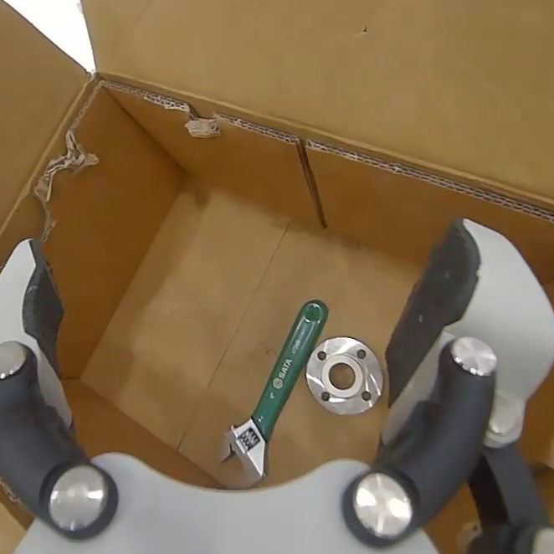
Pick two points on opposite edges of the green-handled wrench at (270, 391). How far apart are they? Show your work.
Real size ≈ 13.1 cm
Edge pixels: (242, 464), (305, 303)
Apparent size = sqrt((305 - 242)^2 + (464 - 303)^2) = 173 px
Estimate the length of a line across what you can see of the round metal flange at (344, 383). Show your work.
Real size ≈ 5.6 cm
Edge pixels: (344, 336), (344, 415)
Apparent size = 415 - 336 = 79 px
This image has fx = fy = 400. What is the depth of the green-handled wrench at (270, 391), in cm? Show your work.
Distance = focal length * real size / apparent size = 400 * 13.1 / 173 = 30.3 cm
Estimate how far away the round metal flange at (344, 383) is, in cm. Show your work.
Distance = focal length * real size / apparent size = 400 * 5.6 / 79 = 28.4 cm
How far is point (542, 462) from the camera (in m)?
0.137
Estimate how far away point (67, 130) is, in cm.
26.7
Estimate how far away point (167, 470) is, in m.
0.301
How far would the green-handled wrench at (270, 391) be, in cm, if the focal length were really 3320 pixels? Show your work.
Distance = focal length * real size / apparent size = 3320 * 13.1 / 173 = 251.4 cm
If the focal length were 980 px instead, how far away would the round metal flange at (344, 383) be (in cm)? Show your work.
Distance = focal length * real size / apparent size = 980 * 5.6 / 79 = 69.5 cm
